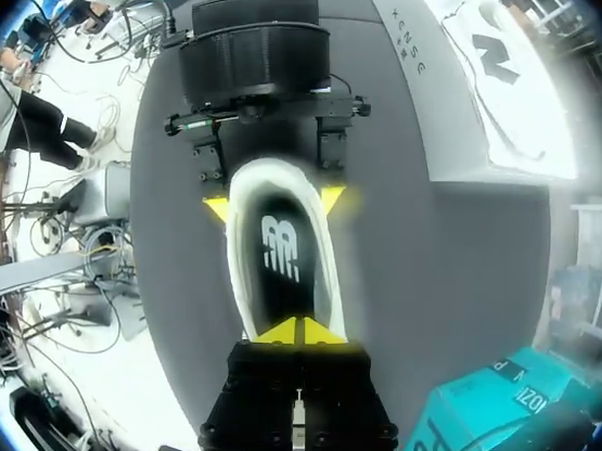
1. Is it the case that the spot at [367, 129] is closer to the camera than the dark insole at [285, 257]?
no
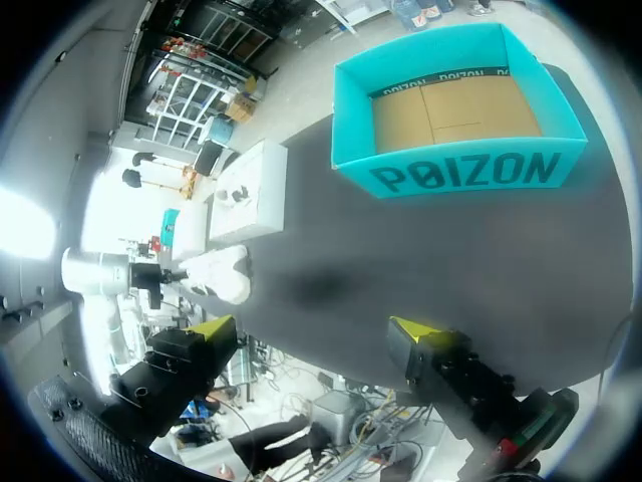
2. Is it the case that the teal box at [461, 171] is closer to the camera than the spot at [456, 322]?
yes
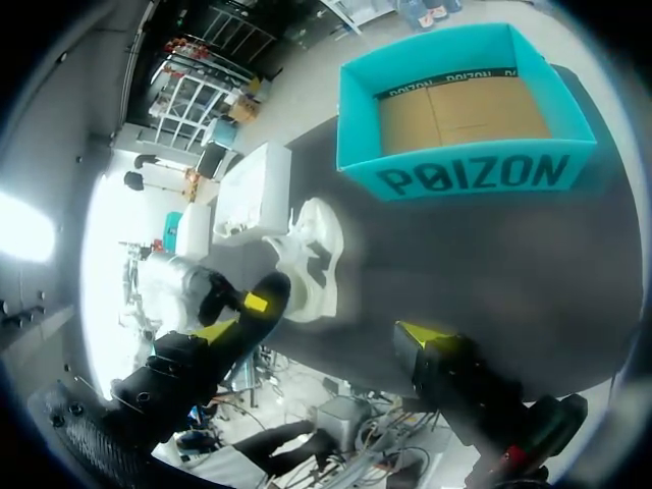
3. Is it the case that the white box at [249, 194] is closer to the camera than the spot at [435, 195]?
no
